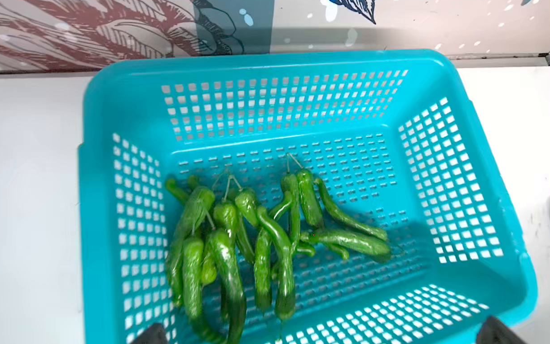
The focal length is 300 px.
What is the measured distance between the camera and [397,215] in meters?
0.356

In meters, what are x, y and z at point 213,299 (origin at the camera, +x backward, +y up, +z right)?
(-0.304, -0.114, -0.057)

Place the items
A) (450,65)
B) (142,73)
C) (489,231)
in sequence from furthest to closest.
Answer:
(450,65) > (489,231) > (142,73)

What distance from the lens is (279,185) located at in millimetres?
347

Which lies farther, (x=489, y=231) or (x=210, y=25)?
(x=210, y=25)

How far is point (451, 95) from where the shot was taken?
0.994 ft

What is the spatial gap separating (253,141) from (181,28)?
140mm

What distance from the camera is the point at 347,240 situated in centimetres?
31.0

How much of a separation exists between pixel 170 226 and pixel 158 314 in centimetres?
8.0

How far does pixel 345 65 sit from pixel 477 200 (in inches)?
7.38

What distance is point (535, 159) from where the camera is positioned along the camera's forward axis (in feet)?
1.370

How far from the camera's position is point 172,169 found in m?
0.336

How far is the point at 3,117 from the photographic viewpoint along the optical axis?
0.333 meters

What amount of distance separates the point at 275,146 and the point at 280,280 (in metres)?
0.143

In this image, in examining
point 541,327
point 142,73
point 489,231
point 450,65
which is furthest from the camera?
point 541,327

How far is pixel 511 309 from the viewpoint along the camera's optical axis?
237 mm

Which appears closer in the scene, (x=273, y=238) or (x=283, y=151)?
(x=273, y=238)

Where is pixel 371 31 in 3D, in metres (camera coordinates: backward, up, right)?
(-0.400, 0.182, 0.134)

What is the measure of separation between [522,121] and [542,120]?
47 mm

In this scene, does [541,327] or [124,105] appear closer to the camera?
[124,105]

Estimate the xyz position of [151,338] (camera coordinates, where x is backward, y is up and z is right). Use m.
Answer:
(-0.094, -0.045, -0.034)

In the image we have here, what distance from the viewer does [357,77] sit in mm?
305

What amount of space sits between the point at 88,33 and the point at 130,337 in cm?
28.5
